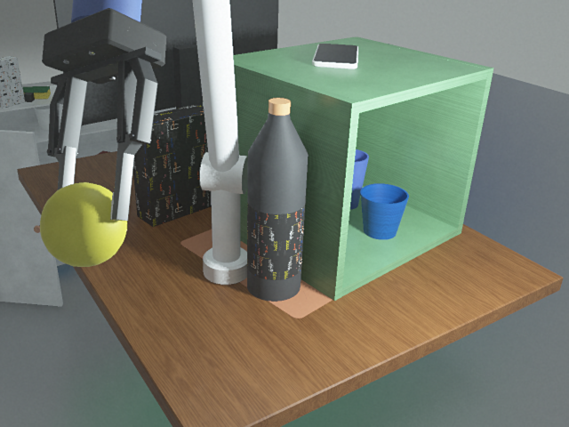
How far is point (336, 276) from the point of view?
92.0 cm

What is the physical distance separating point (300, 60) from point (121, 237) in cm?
63.0

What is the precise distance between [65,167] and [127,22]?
5.17 inches

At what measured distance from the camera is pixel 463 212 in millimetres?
1129

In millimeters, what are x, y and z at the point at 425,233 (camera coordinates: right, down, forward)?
(266, 38, 1117)

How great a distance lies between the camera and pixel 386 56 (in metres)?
1.059

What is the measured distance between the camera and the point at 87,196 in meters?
0.444

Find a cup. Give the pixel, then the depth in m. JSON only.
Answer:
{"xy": [382, 214], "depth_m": 1.056}

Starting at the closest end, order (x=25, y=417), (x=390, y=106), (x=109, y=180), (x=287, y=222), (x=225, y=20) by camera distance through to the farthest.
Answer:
(x=225, y=20), (x=287, y=222), (x=390, y=106), (x=109, y=180), (x=25, y=417)

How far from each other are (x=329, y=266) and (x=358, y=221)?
247 mm

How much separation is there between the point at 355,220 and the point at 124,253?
17.22 inches

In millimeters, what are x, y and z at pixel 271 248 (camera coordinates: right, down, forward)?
(-19, 53, 890)

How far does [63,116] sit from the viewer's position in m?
0.497

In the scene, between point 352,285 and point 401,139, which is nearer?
point 352,285

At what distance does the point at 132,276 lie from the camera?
984mm

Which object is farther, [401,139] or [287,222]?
[401,139]

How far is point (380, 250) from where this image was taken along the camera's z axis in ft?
3.463

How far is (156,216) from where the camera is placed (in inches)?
44.47

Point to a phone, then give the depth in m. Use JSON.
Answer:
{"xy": [336, 56], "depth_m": 1.008}
